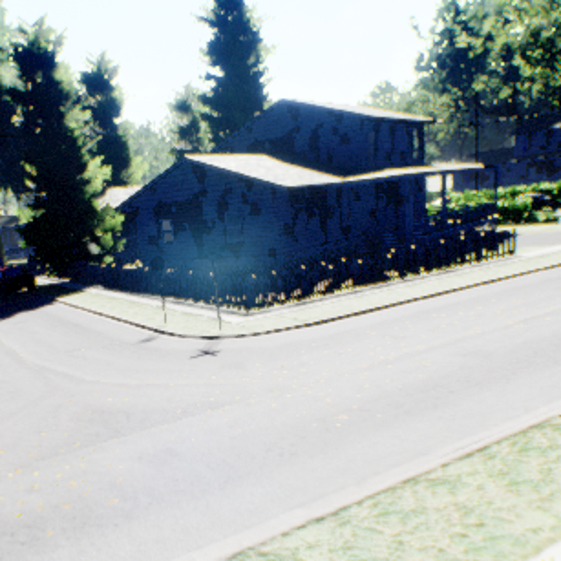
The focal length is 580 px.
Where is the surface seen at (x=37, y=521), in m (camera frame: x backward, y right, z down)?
(-7.21, -3.29, 3.26)

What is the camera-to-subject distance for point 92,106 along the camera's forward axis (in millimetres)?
63776

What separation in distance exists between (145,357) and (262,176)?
1680 cm

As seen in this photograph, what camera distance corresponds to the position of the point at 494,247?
28999 millimetres

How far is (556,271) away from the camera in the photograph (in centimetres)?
2448

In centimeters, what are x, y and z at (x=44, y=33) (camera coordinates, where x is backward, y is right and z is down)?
(-3626, -1461, -1493)

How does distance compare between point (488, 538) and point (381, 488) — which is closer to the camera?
point (488, 538)

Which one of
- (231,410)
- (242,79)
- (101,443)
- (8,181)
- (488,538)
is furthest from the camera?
(8,181)

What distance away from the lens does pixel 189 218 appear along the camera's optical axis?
33.6m

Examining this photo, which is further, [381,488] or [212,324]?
[212,324]

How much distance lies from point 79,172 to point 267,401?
2961 cm

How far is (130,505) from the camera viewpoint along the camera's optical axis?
24.8 ft

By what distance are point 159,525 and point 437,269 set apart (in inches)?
856

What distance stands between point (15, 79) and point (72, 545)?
3580 cm

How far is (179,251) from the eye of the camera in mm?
34453

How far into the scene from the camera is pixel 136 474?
27.9ft

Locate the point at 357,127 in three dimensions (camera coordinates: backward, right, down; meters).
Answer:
(-38.29, 4.36, -9.13)

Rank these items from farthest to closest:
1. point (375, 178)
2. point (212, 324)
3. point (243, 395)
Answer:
point (375, 178), point (212, 324), point (243, 395)

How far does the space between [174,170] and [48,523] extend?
28.3m

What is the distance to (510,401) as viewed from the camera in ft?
35.2

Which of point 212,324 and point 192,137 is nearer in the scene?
point 212,324

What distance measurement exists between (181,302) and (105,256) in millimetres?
15074

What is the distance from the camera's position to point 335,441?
369 inches
